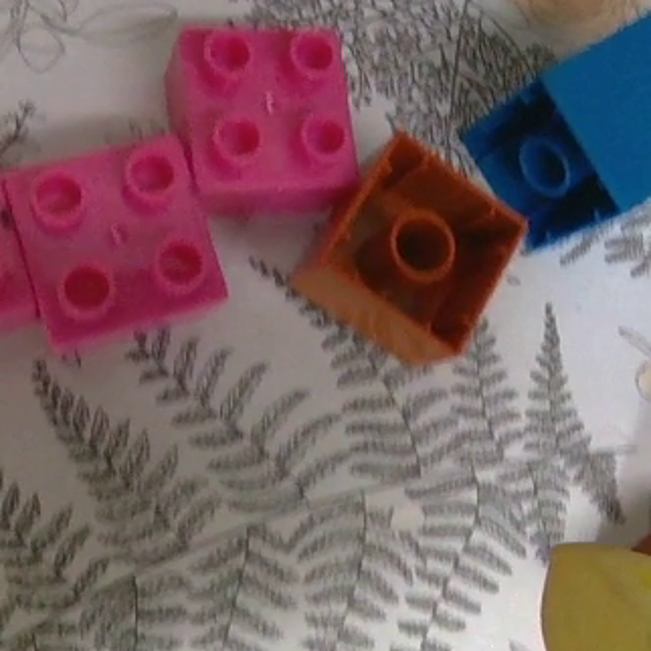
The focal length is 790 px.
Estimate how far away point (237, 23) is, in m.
0.17
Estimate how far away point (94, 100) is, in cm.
15.8
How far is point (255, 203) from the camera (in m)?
0.15
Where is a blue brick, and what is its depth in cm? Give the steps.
Position in the image: (635, 110)
Edge pixels: (562, 61), (647, 198)
Span in the image = sqrt((647 - 562)**2 + (198 - 61)**2) = 161 px
Actual span ~ 3.1 cm
Distance = focal length * actual span / span in the image = 790 * 3.1 / 161 = 15.2 cm
